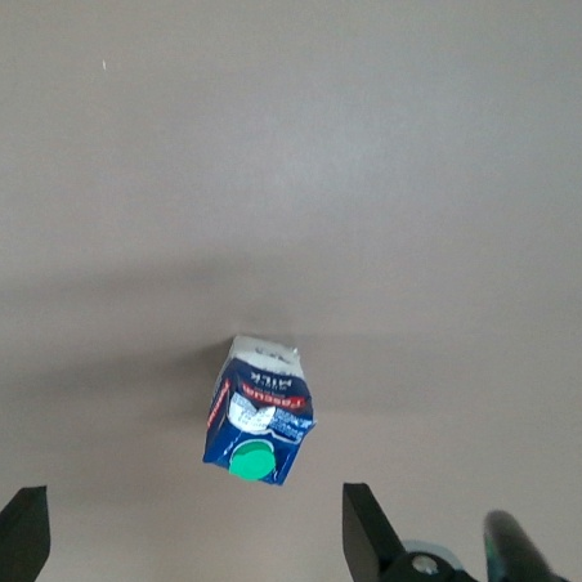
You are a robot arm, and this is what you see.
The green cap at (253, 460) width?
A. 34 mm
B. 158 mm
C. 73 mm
A.
